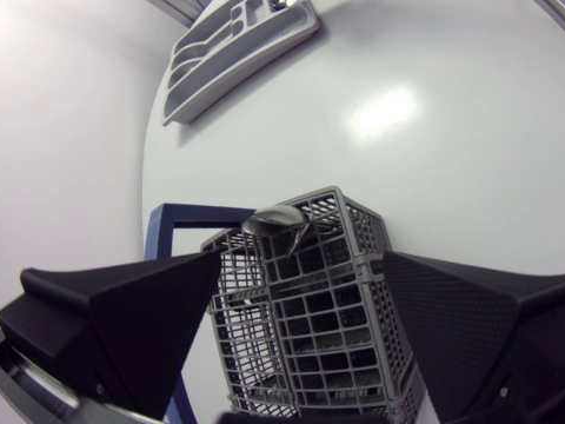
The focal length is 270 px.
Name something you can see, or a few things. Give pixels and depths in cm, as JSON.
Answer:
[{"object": "spoon", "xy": [278, 220], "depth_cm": 16.8}]

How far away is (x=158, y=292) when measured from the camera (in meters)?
0.065

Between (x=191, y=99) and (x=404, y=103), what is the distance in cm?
36.2

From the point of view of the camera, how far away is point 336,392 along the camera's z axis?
15.2 centimetres

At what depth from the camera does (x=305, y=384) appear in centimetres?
16.4

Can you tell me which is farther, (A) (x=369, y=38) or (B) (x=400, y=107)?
(A) (x=369, y=38)

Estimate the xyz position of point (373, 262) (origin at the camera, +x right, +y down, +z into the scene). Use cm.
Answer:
(6.9, 3.9, 19.2)

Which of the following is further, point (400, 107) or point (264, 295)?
point (400, 107)

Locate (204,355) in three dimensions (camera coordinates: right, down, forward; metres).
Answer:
(-0.138, 0.248, 0.400)

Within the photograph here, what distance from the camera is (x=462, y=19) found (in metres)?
0.222

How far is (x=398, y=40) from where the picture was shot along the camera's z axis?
0.907 ft

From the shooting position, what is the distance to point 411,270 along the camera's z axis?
84mm

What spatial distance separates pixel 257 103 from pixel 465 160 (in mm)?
322

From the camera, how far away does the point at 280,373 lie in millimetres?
173

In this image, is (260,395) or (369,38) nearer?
(260,395)

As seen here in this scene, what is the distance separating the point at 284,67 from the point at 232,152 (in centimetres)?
16.3

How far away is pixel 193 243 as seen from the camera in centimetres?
44.8

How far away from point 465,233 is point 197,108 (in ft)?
1.603
